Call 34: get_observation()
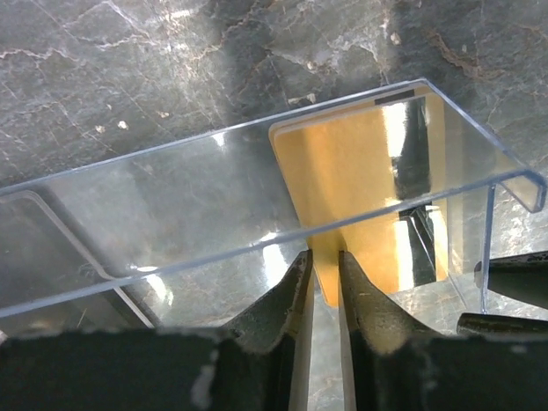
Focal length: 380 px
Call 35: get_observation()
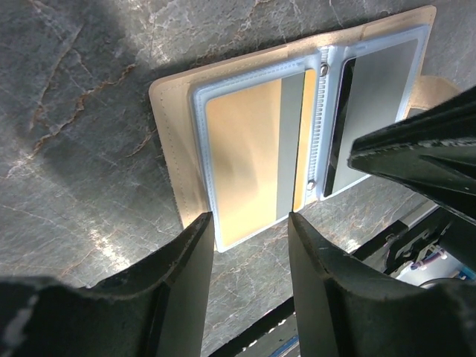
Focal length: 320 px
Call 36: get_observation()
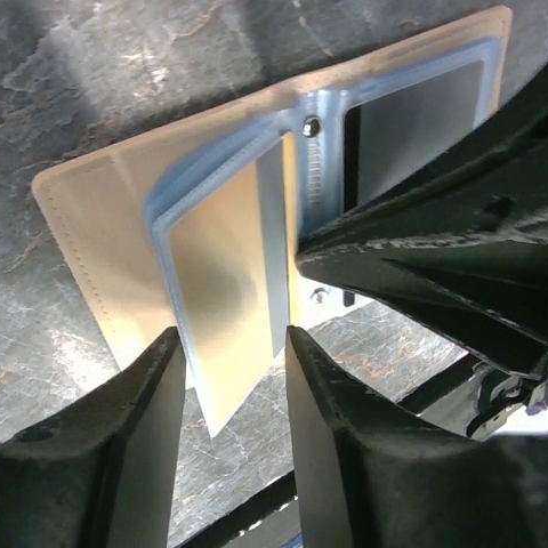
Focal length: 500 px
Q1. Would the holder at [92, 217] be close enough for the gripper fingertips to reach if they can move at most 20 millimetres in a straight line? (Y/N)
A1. N

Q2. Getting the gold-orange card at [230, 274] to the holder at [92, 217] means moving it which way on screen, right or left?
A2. left

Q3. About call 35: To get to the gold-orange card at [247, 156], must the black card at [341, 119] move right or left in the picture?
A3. left

